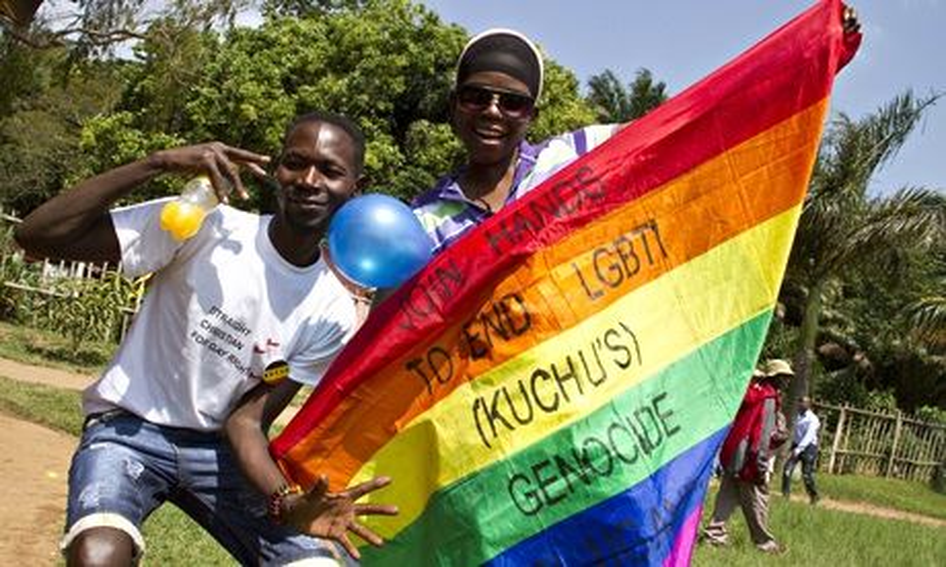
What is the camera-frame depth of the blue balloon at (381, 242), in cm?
312.5
